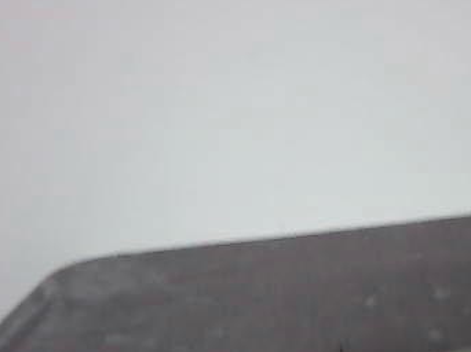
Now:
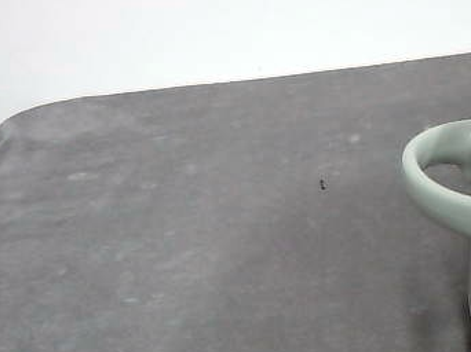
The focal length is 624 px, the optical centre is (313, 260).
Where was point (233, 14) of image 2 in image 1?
[259, 182]
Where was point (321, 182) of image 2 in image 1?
[340, 348]
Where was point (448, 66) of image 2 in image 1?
[455, 228]
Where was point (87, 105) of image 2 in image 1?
[122, 260]
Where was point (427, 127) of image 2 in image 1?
[438, 292]
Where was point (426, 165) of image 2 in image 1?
out of view
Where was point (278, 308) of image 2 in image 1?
out of view
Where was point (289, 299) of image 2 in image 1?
out of view
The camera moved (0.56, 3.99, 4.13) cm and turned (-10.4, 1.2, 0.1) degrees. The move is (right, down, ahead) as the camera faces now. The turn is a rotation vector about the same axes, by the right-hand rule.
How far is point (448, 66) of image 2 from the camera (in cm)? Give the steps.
Same point in image 1: (455, 228)
Lens distortion: small
With the camera's turn undone = (455, 228) rotated by (10.4, -1.2, -0.1) degrees = (445, 112)
Shift in y = 112 - 66 = 46 px
Pixels from centre = 112 - 260 = -148 px
Depth = (focal length * move down - pixels from centre * move ahead) / shift = (624 * 3.99 - (-148) * 4.13) / 46 = (2489.76 - (-611.24)) / 46 = 3101 / 46 = 67.4 cm
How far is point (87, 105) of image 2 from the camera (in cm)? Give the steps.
Same point in image 1: (122, 260)
Lens distortion: small
With the camera's turn undone = (122, 260) rotated by (10.4, -1.2, -0.1) degrees = (104, 145)
Shift in y = 145 - 105 = 40 px
Pixels from centre = 145 - 260 = -115 px
Depth = (focal length * move down - pixels from centre * move ahead) / shift = (624 * 3.99 - (-115) * 4.13) / 40 = (2489.76 - (-474.95)) / 40 = 2964.71 / 40 = 74.1 cm
